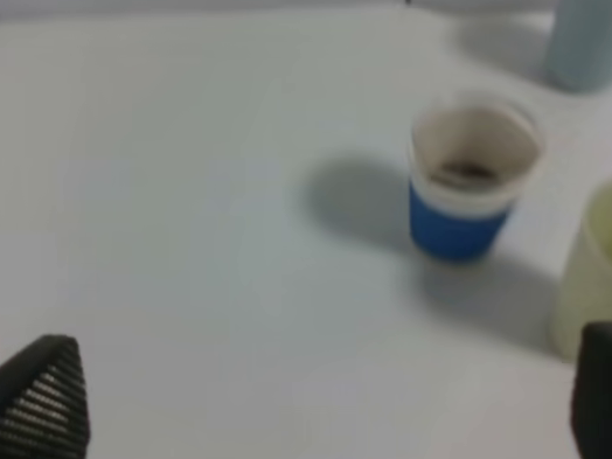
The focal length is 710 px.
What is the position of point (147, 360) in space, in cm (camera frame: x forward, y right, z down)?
(43.4, -9.7, 8.0)

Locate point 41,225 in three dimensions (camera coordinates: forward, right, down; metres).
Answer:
(0.517, -0.194, -0.003)

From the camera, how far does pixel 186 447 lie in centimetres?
39.6

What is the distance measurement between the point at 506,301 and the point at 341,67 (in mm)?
288

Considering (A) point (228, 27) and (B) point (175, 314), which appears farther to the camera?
(A) point (228, 27)

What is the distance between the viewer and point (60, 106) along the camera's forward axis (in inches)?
24.51

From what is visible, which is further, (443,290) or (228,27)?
(228,27)

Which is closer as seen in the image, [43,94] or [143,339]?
[143,339]

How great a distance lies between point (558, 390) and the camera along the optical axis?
416 mm

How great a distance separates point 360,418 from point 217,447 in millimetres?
81

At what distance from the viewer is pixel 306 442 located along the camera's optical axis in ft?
1.300

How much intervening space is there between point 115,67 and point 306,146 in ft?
0.719

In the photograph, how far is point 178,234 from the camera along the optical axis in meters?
0.507

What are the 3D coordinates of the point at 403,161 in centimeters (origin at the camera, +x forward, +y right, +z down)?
(55.5, 7.6, -5.3)

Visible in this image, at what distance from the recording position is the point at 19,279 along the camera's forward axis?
482mm

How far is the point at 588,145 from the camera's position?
56.4 cm

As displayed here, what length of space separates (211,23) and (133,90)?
114 mm

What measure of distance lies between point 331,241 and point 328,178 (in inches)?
2.57

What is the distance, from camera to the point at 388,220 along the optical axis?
51.0 centimetres

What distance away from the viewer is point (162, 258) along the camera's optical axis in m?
0.490

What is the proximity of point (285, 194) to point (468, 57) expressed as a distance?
0.800ft
